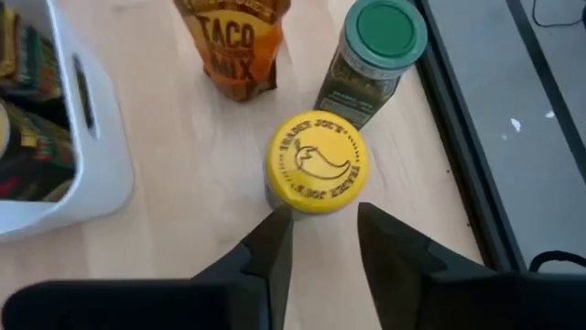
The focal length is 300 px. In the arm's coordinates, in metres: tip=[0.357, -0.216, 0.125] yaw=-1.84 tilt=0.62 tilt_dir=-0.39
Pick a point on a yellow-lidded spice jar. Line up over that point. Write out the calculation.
Yellow-lidded spice jar: at (316, 174)
Where the gripper would land: (313, 223)
Error right in the picture ≈ 0.000 m
Error up in the picture ≈ 0.021 m
Picture right, in the arm's axes = (cos(yaw), sin(yaw)) = (cos(-1.84), sin(-1.84)) = (-0.266, -0.964)
Picture up, in the arm's axes = (-sin(yaw), cos(yaw)) = (0.964, -0.266)
Move = error right × picture right + error up × picture up = 0.000 × (-0.266, -0.964) + 0.021 × (0.964, -0.266) = (0.020, -0.006) m
Goal = tip + move = (0.357, -0.216) + (0.020, -0.006) = (0.377, -0.222) m
Distance to move = √(0.020² + (-0.006)²) = 0.021 m
Lined up before moving (within 0.02 m)? 0.021 ≥ 0.02, so no
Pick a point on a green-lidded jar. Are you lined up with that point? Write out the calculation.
Green-lidded jar: at (375, 54)
Where the gripper would land: (313, 223)
Error right in the picture ≈ 0.032 m
Error up in the picture ≈ 0.084 m
Picture right, in the arm's axes = (cos(yaw), sin(yaw)) = (cos(-1.84), sin(-1.84)) = (-0.266, -0.964)
Picture up, in the arm's axes = (-sin(yaw), cos(yaw)) = (0.964, -0.266)
Move = error right × picture right + error up × picture up = 0.032 × (-0.266, -0.964) + 0.084 × (0.964, -0.266) = (0.072, -0.053) m
Goal = tip + move = (0.357, -0.216) + (0.072, -0.053) = (0.429, -0.269) m
Distance to move = √(0.072² + (-0.053)²) = 0.089 m
Lined up (within 0.02 m)? 0.089 ≥ 0.02, so no
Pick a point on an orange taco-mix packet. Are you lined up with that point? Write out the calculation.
Orange taco-mix packet: at (230, 47)
Where the gripper would land: (313, 223)
Error right in the picture ≈ -0.048 m
Error up in the picture ≈ 0.109 m
Picture right, in the arm's axes = (cos(yaw), sin(yaw)) = (cos(-1.84), sin(-1.84)) = (-0.266, -0.964)
Picture up, in the arm's axes = (-sin(yaw), cos(yaw)) = (0.964, -0.266)
Move = error right × picture right + error up × picture up = -0.048 × (-0.266, -0.964) + 0.109 × (0.964, -0.266) = (0.118, 0.017) m
Goal = tip + move = (0.357, -0.216) + (0.118, 0.017) = (0.475, -0.199) m
Distance to move = √(0.118² + 0.017²) = 0.119 m
Lined up (within 0.02 m)? 0.119 ≥ 0.02, so no
